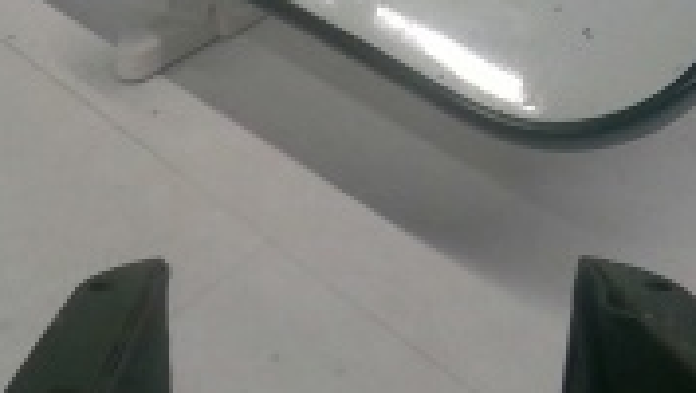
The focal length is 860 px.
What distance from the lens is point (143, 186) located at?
0.590 feet

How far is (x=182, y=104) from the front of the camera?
0.653 ft

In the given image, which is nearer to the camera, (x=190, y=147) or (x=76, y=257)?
(x=76, y=257)

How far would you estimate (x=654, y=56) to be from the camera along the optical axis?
145 millimetres

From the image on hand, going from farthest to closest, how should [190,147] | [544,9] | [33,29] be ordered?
[33,29] > [190,147] > [544,9]

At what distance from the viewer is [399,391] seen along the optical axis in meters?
0.15

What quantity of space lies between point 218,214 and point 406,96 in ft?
0.18

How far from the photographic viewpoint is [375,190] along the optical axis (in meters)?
0.18

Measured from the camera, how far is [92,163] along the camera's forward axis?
0.604 ft

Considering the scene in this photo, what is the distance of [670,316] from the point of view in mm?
85

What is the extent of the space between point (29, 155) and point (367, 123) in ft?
0.25

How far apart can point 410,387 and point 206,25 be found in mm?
105

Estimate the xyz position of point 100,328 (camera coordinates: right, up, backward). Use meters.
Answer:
(-0.024, -0.013, -0.081)

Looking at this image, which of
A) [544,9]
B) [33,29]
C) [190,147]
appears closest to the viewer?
[544,9]

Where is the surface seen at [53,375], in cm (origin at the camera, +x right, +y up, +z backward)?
(-2.6, -1.6, -7.2)

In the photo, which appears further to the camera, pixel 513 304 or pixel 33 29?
pixel 33 29

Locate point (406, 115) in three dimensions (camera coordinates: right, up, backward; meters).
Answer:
(0.013, 0.018, -0.200)

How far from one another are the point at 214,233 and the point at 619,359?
0.330ft

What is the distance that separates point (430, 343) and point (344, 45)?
0.06m

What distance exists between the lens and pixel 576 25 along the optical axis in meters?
0.15

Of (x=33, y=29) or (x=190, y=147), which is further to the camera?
(x=33, y=29)

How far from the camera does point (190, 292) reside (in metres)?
0.16

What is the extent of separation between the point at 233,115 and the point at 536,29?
0.241 ft
